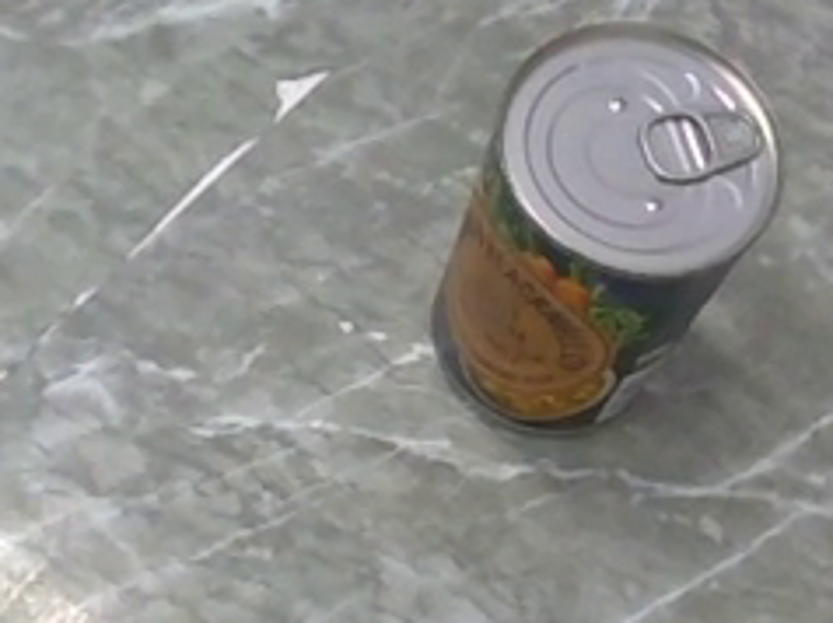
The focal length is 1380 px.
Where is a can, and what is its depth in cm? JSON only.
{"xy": [603, 218], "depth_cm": 34.3}
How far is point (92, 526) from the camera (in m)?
0.419
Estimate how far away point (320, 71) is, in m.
0.476
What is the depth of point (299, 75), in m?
0.475
